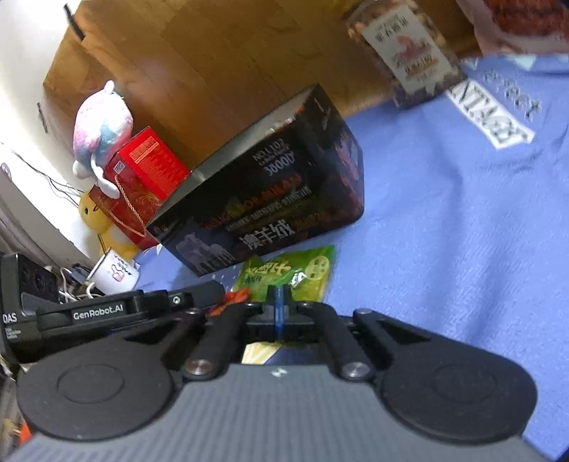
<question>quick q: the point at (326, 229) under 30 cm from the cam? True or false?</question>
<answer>true</answer>
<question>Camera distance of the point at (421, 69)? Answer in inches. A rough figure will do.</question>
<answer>8 in</answer>
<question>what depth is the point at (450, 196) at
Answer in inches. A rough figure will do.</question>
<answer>5 in</answer>
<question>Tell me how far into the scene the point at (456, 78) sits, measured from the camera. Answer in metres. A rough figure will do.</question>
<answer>0.20 m</answer>
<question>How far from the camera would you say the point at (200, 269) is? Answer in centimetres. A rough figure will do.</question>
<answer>28 cm</answer>
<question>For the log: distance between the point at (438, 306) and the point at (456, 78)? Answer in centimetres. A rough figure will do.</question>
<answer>25 cm</answer>
